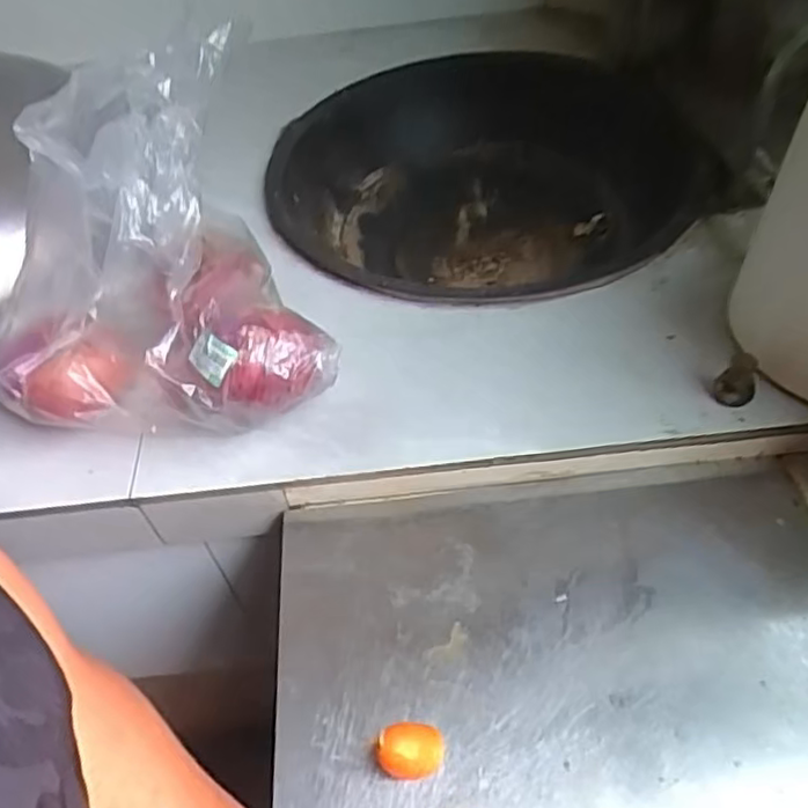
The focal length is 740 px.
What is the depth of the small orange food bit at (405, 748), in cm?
44.1
